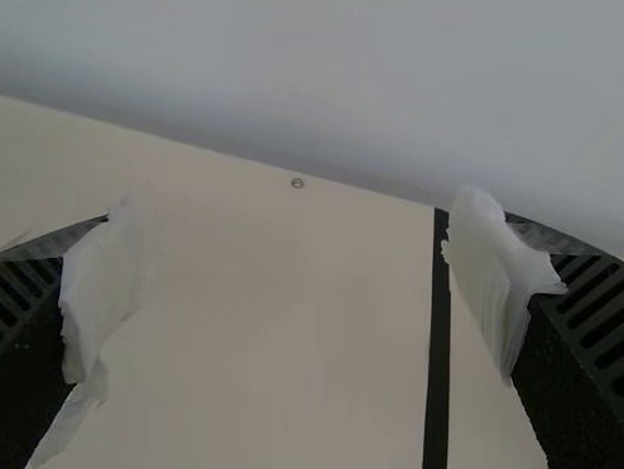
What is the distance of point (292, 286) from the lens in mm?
472

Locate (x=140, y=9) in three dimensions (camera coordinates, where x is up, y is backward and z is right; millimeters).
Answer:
(234, -515, -178)

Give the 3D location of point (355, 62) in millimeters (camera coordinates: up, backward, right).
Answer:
(178, -510, 45)

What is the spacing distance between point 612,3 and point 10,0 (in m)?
0.60

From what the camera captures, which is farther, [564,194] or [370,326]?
[564,194]

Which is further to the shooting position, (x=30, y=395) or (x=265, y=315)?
(x=265, y=315)

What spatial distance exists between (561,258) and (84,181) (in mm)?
511

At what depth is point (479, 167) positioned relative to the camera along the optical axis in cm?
57.5

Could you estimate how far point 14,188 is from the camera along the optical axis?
493mm

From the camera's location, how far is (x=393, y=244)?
0.53 metres

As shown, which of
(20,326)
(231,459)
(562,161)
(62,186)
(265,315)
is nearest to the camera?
(20,326)

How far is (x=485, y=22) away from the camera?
17.89 inches

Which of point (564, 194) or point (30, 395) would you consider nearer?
point (30, 395)

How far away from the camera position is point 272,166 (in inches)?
22.44

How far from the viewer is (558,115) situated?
0.51 metres

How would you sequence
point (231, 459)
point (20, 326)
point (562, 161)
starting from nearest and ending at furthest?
point (20, 326)
point (231, 459)
point (562, 161)

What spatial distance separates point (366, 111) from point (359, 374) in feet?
0.94

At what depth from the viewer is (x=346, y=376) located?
422 millimetres

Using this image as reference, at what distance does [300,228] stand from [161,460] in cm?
25.1

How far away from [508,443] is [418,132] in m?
0.33

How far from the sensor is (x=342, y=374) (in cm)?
42.3

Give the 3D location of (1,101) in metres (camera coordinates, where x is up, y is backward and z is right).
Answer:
(0.152, -0.572, -0.354)

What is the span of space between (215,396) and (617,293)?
35.9 cm
